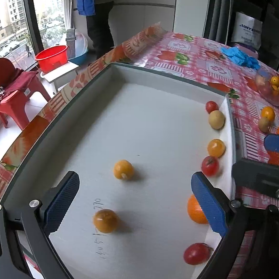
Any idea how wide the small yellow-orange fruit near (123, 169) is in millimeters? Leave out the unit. 21
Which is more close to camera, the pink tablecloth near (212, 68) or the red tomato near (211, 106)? red tomato
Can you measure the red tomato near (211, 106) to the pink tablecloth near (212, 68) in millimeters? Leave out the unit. 193
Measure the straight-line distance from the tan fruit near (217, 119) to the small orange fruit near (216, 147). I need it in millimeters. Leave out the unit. 47
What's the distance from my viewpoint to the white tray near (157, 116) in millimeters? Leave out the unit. 207
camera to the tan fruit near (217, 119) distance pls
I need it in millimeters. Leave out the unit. 182
